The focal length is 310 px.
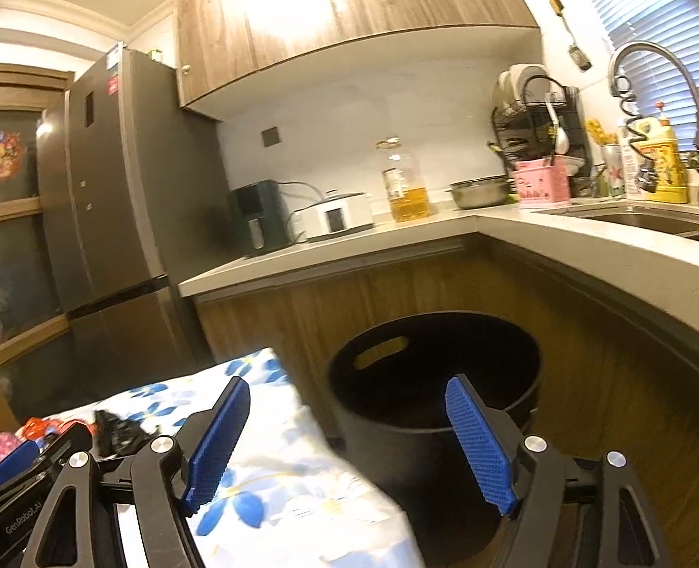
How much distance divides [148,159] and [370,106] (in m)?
0.987

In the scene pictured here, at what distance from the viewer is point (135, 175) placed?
81.7 cm

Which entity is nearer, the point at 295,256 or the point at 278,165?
the point at 295,256

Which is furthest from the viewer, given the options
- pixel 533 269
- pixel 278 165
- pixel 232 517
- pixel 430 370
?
pixel 278 165

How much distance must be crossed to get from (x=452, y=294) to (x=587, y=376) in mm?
562

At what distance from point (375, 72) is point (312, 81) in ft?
0.989

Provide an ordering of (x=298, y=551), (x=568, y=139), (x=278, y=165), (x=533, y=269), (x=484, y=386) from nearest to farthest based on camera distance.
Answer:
(x=298, y=551)
(x=484, y=386)
(x=533, y=269)
(x=568, y=139)
(x=278, y=165)

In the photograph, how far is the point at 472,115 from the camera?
1244 millimetres

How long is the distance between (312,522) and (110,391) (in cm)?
138.5

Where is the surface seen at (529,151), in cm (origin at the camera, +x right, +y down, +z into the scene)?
(77.2, -58.3, 110.0)

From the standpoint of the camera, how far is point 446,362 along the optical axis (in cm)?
40.7

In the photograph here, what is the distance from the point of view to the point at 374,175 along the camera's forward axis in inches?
53.97

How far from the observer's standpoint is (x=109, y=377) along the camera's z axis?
3.374 feet

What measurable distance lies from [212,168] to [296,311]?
87.4 centimetres

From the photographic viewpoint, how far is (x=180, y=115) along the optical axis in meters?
1.071

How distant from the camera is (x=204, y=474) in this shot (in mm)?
64

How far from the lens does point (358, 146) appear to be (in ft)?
4.435

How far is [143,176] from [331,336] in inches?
33.52

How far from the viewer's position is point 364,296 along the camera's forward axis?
932 mm

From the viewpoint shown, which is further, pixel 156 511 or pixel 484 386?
pixel 484 386

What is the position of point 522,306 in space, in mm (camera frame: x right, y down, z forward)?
(385, 45, 620)

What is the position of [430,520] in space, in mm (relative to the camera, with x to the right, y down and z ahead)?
(78, 220, 225)

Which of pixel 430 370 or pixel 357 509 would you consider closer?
pixel 357 509
